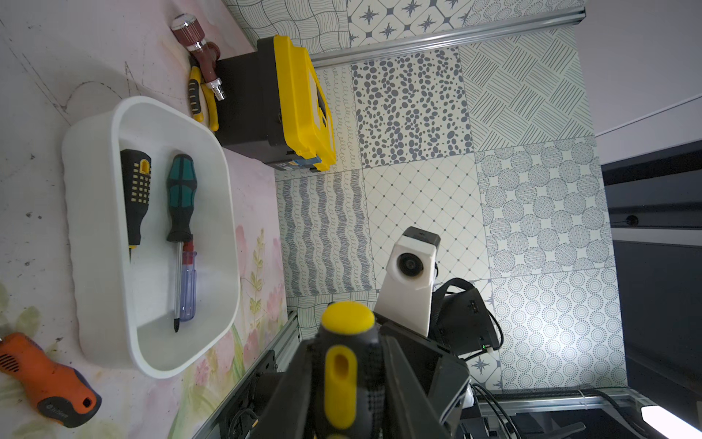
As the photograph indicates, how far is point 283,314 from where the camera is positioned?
680 mm

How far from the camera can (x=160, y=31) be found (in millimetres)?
340

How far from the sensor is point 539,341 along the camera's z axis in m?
0.710

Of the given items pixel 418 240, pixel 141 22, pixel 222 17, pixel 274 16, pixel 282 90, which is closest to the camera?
pixel 418 240

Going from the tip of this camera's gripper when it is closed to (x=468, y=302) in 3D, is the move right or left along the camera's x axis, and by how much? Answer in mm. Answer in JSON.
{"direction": "right", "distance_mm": 129}

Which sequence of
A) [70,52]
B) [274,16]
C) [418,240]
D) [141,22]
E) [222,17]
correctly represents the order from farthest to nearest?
[274,16], [222,17], [141,22], [70,52], [418,240]

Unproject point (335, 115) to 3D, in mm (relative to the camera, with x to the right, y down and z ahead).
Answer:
(-35, -298, 795)

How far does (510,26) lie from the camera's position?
728 millimetres

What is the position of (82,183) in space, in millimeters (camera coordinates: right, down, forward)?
(-216, -23, 201)

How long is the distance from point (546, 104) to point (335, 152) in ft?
2.087

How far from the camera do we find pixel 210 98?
0.418 metres

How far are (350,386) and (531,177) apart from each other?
0.857m

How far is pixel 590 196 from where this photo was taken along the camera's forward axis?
696mm

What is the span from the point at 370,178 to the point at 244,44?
46.9 cm

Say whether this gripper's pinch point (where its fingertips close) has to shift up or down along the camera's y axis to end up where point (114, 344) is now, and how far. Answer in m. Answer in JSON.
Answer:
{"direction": "down", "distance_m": 0.047}

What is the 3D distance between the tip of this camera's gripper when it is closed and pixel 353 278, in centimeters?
69.2

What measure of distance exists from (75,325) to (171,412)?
0.158 m

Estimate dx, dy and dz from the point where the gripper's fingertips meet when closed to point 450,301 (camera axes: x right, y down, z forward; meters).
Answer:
(0.116, 0.040, 0.177)

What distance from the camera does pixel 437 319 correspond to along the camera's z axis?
0.268 m

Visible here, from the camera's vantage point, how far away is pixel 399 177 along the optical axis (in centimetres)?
76.3

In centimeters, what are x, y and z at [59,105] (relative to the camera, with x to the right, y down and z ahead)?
(-25.1, -8.9, 21.4)

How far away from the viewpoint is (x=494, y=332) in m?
0.246

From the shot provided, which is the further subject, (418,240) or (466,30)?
(466,30)

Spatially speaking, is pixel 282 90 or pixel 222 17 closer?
pixel 282 90

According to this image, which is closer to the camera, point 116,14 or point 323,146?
point 116,14

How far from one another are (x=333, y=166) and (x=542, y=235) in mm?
644
